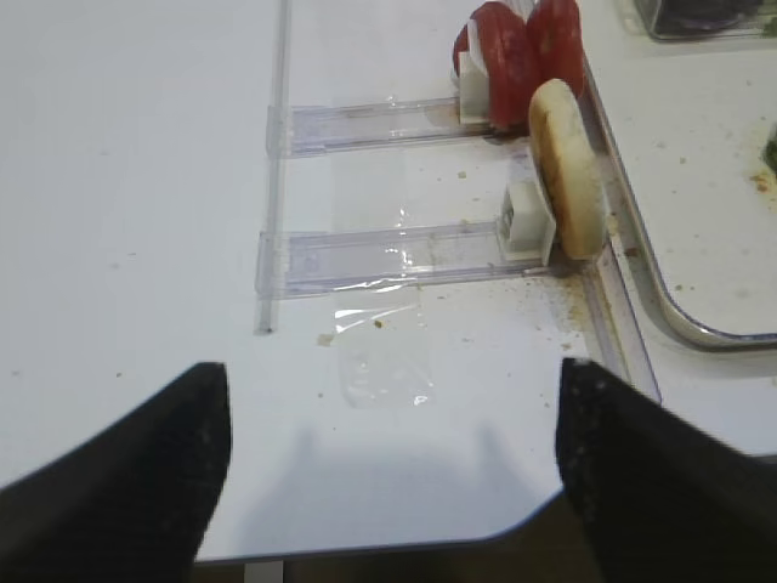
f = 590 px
does the tool need to go right to center on the tomato slice near (554, 21)
Answer:
yes
How far back from the lens is the tomato slice near (554, 21)?
Answer:
337 mm
